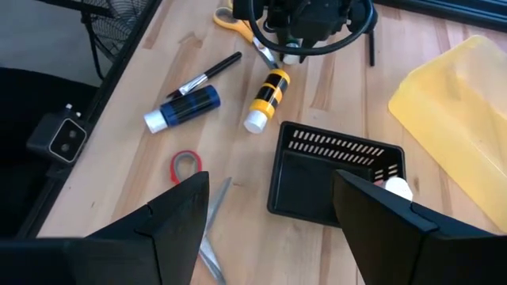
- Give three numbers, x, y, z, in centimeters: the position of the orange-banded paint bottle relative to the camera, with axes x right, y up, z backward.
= [2.0, 5.3, -34.6]
